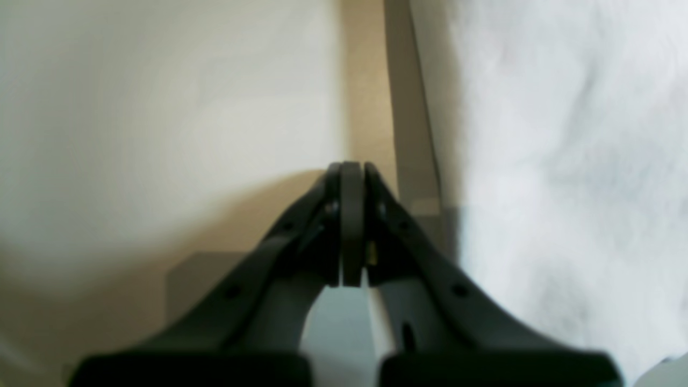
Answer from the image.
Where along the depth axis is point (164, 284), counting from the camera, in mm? ~146 millimetres
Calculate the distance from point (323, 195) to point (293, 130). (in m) ~0.049 metres
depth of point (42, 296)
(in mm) ~147 millimetres
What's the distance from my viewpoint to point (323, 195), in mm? ~101 millimetres
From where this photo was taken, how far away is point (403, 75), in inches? ~5.3 inches
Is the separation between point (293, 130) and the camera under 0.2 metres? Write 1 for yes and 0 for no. 1
